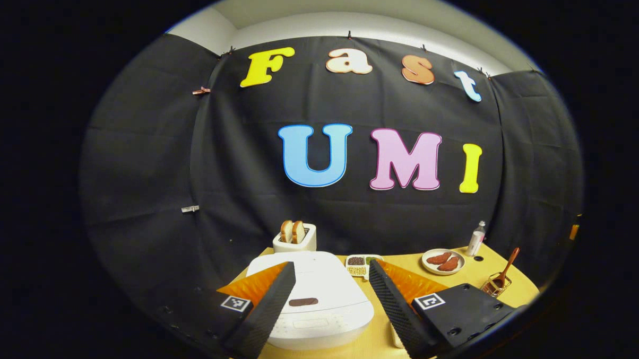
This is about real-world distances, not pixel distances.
The spot at [226, 134] lies at a distance from the spot at [256, 64] of about 0.497 metres.
In this image, the depth of the spot at [279, 117] is roughly 0.718 metres.
The picture puts the spot at [428, 148] at a depth of 0.633 metres.
The camera is separated from the spot at [256, 64] by 0.705 metres.
The depth of the spot at [226, 134] is 0.735 metres.
The distance between the lens and the spot at [370, 78] is 0.654 metres.
